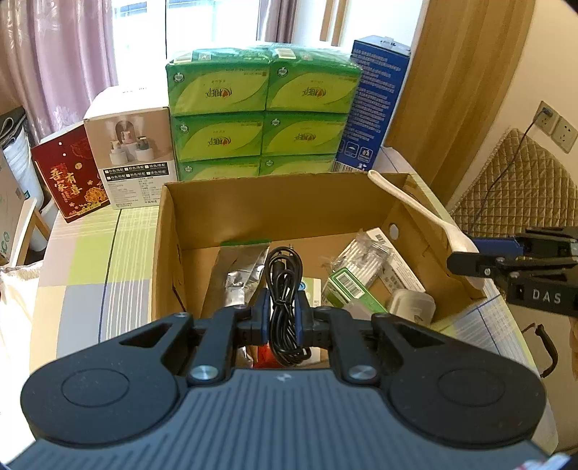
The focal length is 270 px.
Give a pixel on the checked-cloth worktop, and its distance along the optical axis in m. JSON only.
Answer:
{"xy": [90, 260], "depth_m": 0.325}

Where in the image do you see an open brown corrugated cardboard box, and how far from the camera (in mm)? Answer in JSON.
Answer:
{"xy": [253, 206], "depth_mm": 319}

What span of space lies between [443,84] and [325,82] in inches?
15.97

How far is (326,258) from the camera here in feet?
1.266

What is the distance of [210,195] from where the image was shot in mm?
292

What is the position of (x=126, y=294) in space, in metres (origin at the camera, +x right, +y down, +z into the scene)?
(-0.212, 0.086, 0.308)

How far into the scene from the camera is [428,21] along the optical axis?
37.7 centimetres

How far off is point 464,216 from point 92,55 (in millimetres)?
1669

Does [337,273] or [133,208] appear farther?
[133,208]

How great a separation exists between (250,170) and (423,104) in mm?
460

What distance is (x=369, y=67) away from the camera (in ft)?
1.067

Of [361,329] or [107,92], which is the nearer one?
[361,329]

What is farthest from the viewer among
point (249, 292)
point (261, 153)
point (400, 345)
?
point (261, 153)

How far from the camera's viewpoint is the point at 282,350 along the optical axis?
5.01 inches

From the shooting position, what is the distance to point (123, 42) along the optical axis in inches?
34.31

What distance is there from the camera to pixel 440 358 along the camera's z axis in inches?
2.30

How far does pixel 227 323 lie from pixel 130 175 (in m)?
0.357

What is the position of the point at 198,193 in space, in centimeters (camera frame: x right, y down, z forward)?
(-9.6, -4.0, 28.6)

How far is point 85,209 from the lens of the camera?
36.4 centimetres

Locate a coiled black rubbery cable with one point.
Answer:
(284, 286)
